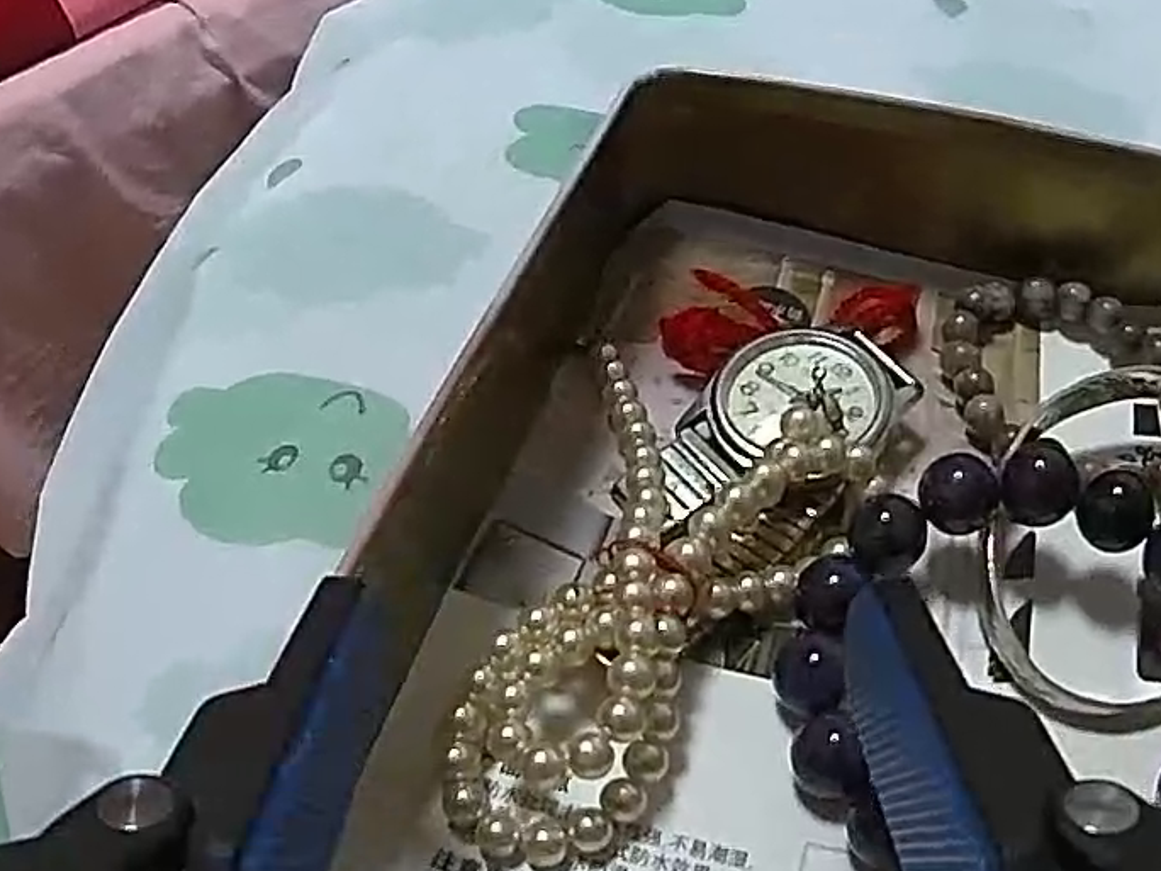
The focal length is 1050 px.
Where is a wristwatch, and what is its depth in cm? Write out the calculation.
Position in the image: (783, 367)
Endpoints: (662, 455), (894, 359)
Size in pixels = sqrt((894 - 662)^2 + (455 - 359)^2) = 251 px
Actual size: about 4.9 cm
Depth = focal length * actual size / size in pixels = 1050 * 4.9 / 251 = 20.5 cm
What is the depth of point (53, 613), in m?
0.20
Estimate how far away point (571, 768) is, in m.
0.14
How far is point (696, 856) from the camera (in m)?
0.14
